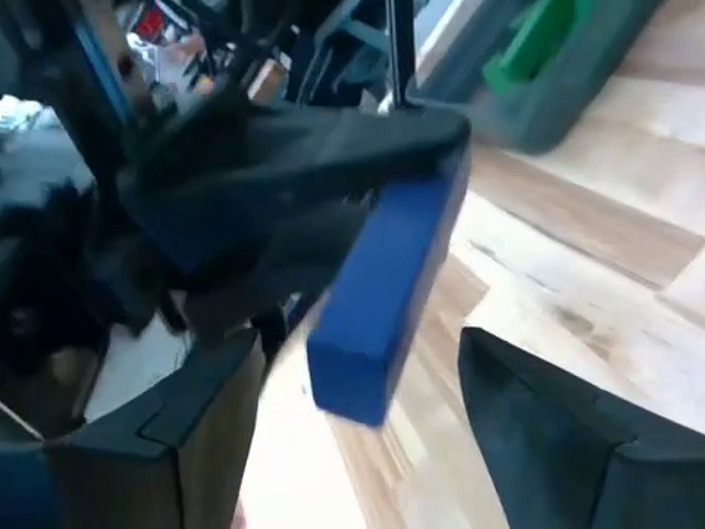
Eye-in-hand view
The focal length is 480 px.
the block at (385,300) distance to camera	90 millimeters
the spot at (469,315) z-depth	388 millimeters
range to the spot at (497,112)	397 millimeters
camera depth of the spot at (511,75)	394 millimeters
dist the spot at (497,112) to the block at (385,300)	351 millimeters
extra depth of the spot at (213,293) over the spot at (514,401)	61 millimeters
